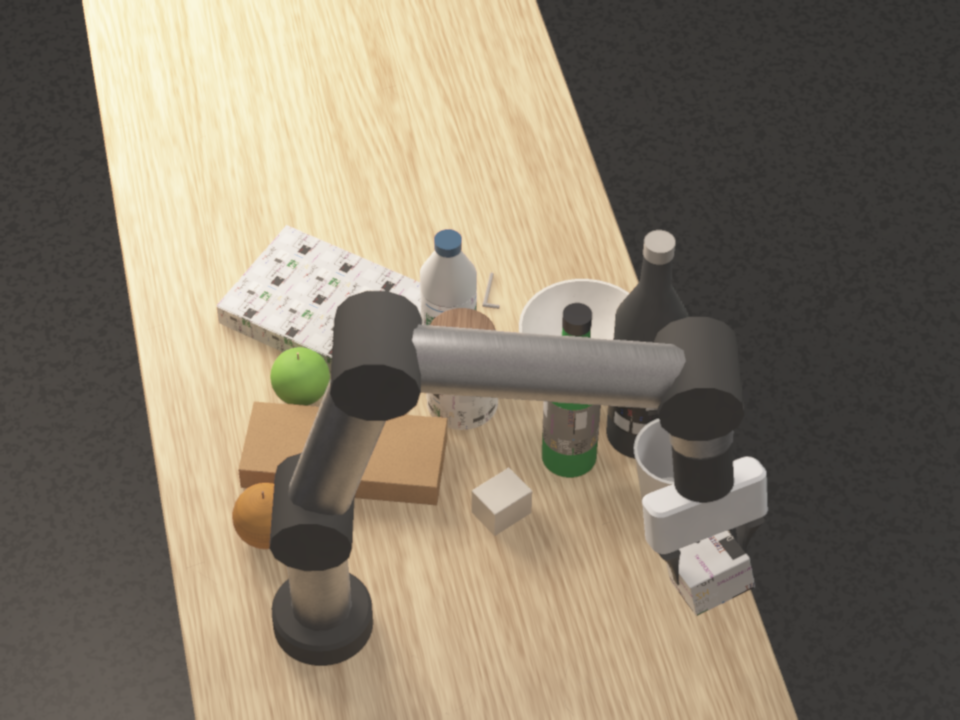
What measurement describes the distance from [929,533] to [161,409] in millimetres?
1415

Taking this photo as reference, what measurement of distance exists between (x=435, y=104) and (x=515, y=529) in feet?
2.15

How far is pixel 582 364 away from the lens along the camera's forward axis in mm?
1882

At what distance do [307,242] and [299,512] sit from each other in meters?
0.57

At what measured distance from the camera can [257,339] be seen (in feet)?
7.93

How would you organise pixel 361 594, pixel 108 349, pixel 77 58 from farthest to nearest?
pixel 77 58, pixel 108 349, pixel 361 594

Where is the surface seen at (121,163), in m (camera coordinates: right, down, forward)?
(-0.434, -0.238, 2.601)

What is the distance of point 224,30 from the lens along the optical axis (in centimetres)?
275.8

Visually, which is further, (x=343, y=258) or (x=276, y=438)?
(x=343, y=258)

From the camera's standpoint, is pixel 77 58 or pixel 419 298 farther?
pixel 77 58

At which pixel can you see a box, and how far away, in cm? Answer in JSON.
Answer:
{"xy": [712, 572], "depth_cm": 206.9}

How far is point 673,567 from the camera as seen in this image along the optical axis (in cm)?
206.4

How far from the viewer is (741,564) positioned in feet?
6.80

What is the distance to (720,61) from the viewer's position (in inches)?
156.88

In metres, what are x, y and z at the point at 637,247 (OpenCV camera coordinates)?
(0.269, -0.192, 3.678)

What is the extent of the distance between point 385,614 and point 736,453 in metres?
1.31

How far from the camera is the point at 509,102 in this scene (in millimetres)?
2674

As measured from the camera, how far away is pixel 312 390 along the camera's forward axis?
91.42 inches
